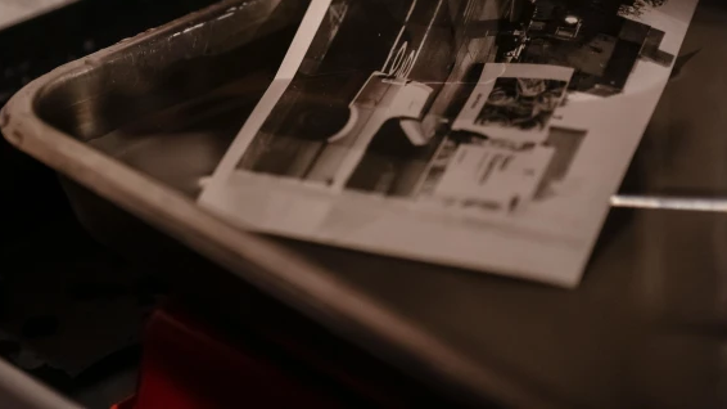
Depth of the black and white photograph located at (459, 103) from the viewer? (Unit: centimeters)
It's roughly 71.5cm from the lens.
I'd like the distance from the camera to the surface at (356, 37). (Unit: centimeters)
79.1cm, roughly.
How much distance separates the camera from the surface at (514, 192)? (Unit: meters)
Its depth is about 0.645m.
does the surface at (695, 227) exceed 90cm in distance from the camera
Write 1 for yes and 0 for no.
0
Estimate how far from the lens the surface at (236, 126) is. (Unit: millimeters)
That's 720mm.
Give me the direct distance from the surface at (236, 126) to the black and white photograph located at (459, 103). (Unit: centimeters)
I get 10.6cm.
